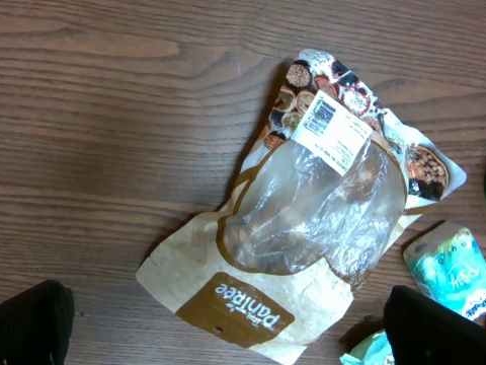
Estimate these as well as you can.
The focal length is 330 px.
Input: What do the fingertips have to move, sideways, up/down and forward/back, to reach the white barcode sticker @ (331,132)? Answer in cm.
Output: 7.1 to the right, 0.6 up, 14.3 forward
Input: Should you shift left or right to be lined up with the snack bag @ (257,272)?
Output: right
Input: How far forward must the end effector still travel before its fingertips draw even with the snack bag @ (257,272)? Answer in cm. Leave out the unit.
Output: 10.4
